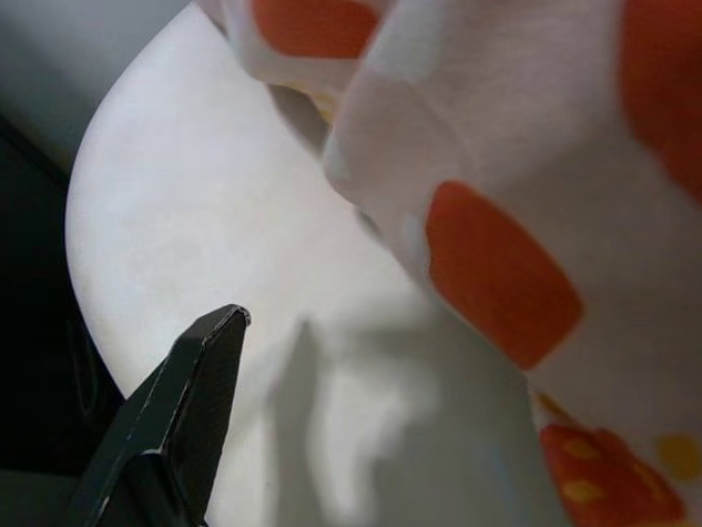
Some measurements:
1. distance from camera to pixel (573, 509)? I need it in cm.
Estimated at 8.6 cm.
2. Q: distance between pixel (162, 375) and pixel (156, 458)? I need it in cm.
Somewhere around 1.7 cm.
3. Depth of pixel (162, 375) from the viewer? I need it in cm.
The depth is 8.0 cm.
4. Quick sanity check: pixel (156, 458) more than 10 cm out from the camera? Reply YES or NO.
NO.
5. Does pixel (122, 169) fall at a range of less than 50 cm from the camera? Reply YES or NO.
YES.
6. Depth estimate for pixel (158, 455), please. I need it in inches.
Looks like 2.6 in.
